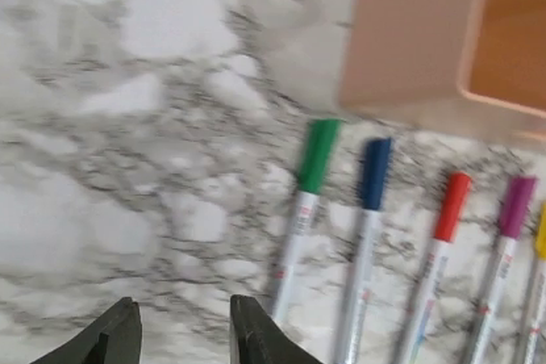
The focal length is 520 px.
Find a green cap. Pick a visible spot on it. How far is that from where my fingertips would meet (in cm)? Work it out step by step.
Where the fingertips would meet: pixel (183, 307), depth ~ 14.9 cm
Green cap: pixel (322, 130), depth ~ 27.1 cm
Ahead = object depth - fingertip depth = 27.1 - 14.9 = 12.2 cm
Right of the fingertips ~ 6.7 cm
Down from the fingertips ~ -7.8 cm
Total distance = sqrt(ahead**2 + right**2 + down**2) = sqrt(12.2**2 + 6.7**2 + (-7.8)**2) = 16.0 cm
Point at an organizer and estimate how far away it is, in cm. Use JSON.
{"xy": [488, 32], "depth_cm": 28.2}
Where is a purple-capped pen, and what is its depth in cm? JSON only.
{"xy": [521, 189], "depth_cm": 32.1}
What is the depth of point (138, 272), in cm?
26.0
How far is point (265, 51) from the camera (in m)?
0.26
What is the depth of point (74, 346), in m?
0.10
